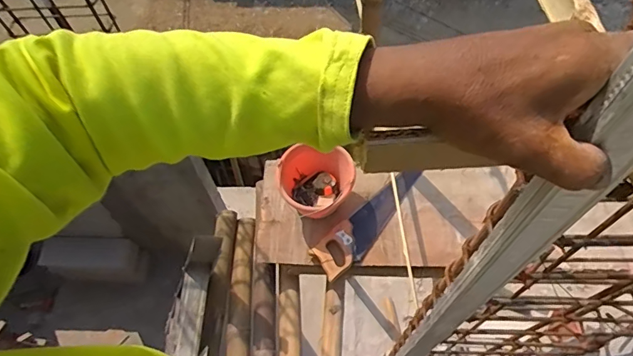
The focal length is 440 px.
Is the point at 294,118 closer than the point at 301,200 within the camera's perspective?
Yes

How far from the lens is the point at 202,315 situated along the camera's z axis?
1.382 metres

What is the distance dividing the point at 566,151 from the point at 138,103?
0.220 metres

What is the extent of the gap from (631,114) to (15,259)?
1.049ft

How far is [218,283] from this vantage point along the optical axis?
1.502m

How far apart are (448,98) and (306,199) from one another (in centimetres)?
130.1

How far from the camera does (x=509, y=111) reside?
0.212 m

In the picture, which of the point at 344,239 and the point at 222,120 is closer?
the point at 222,120

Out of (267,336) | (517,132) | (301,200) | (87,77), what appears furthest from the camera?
(301,200)

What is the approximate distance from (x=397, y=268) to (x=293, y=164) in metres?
0.479

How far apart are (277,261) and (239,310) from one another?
19.8 cm

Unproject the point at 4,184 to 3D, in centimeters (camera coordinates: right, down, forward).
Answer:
(-15.3, 0.3, 21.6)

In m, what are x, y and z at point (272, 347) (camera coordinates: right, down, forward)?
(-0.135, 0.524, 1.359)

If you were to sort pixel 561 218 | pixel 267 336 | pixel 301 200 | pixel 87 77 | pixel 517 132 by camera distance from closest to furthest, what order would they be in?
pixel 517 132, pixel 87 77, pixel 561 218, pixel 267 336, pixel 301 200

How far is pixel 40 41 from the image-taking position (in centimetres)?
23.9

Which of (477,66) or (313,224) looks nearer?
(477,66)

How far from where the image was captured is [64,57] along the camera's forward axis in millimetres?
236

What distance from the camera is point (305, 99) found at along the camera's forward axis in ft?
0.772

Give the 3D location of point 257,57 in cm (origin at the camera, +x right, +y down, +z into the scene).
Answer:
(-3.2, -6.5, 23.8)

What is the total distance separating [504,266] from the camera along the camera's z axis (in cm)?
37.1

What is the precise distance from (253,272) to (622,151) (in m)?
1.337

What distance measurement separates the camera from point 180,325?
4.377 feet

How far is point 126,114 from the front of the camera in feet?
0.799
